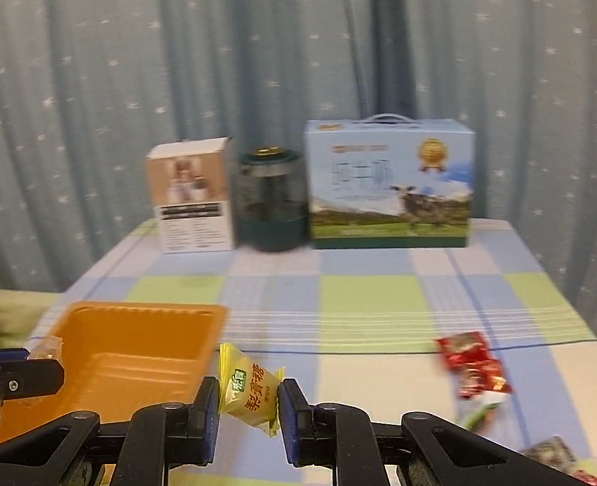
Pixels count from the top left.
1. Find the depth of the dark packet at (550, 453). Tell me briefly.
Estimated at 28.2cm.
2. camera to the yellow candy at (250, 393) distance pls
Answer in a sentence.
It's roughly 13.3cm from the lens.
3. What is the depth value of the orange tray at (140, 344)? Tell me briefly.
Approximately 46.3cm.
